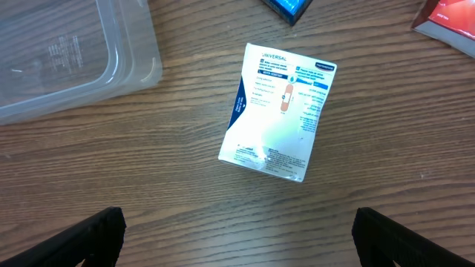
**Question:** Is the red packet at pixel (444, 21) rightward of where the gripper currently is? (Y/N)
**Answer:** Y

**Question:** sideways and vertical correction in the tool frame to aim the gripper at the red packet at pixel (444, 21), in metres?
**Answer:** Right by 0.169m / up by 0.072m

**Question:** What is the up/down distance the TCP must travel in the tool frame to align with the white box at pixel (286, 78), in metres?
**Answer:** Up by 0.027m

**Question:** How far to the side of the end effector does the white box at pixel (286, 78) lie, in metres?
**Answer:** Right by 0.043m

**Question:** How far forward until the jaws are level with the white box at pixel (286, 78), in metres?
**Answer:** 0.136m

